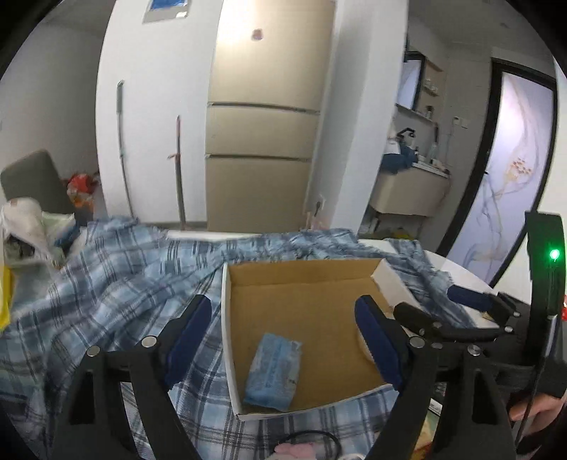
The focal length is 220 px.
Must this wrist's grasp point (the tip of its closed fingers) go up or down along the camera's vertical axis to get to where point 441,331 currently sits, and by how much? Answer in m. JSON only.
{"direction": "down", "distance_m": 0.025}

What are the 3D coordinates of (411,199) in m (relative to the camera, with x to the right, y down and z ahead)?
(0.955, -0.292, 1.412)

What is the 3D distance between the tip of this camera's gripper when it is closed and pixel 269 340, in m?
0.099

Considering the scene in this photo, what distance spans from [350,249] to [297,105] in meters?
0.789

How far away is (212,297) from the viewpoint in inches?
10.45

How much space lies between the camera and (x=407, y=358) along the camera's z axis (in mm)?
62

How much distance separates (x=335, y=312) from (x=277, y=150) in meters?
0.879

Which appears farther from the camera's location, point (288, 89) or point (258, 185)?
point (258, 185)

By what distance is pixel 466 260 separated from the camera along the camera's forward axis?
143.6 cm

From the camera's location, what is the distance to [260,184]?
1.056 m

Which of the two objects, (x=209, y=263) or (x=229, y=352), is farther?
(x=209, y=263)

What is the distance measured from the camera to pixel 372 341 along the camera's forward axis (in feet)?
0.281

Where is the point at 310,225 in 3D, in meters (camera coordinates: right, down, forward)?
(0.189, -0.091, 1.495)

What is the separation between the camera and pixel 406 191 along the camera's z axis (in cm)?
135.0

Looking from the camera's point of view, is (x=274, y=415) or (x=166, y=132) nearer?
(x=274, y=415)

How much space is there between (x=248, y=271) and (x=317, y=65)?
0.982 meters

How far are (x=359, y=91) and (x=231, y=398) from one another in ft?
4.420

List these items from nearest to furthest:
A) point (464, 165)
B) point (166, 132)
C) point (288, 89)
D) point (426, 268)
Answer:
1. point (426, 268)
2. point (288, 89)
3. point (166, 132)
4. point (464, 165)

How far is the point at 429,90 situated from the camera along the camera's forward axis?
50.85 inches

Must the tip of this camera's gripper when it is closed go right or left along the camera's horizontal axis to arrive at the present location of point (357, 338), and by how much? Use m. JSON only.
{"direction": "right", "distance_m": 0.092}

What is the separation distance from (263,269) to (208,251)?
10.8 cm

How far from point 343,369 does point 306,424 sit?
76 mm

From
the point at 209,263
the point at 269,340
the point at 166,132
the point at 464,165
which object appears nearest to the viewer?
the point at 269,340

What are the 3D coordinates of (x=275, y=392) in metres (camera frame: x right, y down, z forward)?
(-0.007, 0.132, 0.154)

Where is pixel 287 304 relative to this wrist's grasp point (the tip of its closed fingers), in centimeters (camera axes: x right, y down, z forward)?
(0.5, 5.0, 14.2)

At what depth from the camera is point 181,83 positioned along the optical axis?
101.4cm

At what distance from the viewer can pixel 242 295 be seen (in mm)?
273
